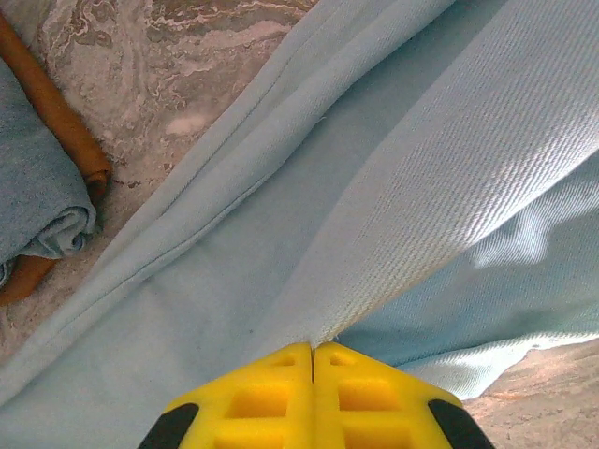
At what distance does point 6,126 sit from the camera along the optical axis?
0.251 meters

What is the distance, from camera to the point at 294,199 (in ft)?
0.799

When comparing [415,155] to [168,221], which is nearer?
[415,155]

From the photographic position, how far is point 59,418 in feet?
1.059

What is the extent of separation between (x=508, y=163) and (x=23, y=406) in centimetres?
43.3

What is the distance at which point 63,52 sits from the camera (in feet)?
0.961

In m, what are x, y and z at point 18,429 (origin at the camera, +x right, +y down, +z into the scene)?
(-0.264, 0.189, 0.336)

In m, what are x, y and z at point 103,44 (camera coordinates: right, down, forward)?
(-0.155, -0.140, 0.280)

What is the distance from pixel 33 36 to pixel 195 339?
0.281 metres

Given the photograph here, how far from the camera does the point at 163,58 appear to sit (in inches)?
10.46

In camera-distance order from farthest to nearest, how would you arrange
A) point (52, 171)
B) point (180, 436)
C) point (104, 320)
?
point (104, 320) > point (52, 171) > point (180, 436)

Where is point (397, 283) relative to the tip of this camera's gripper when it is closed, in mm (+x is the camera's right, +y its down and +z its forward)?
(24, -19, 5)

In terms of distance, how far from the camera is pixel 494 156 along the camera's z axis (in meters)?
0.095

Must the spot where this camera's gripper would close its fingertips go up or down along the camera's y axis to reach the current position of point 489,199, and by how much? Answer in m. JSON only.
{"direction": "up", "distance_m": 0.042}

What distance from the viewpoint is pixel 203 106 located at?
25.9cm

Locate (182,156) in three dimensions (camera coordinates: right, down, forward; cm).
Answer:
(-8.8, -5.0, 26.7)

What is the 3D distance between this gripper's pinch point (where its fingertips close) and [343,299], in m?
0.018

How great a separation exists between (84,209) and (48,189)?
0.025m

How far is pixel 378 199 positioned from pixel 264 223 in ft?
0.500

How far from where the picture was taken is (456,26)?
204mm

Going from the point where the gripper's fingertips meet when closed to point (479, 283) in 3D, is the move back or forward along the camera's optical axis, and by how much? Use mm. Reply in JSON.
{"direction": "forward", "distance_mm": 103}

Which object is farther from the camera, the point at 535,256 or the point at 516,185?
the point at 535,256

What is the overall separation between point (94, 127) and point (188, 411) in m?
0.291

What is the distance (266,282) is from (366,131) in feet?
0.395

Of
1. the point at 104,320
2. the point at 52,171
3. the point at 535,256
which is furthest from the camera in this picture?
the point at 104,320

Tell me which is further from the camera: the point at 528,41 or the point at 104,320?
the point at 104,320

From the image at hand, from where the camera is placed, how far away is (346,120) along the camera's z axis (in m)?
0.229
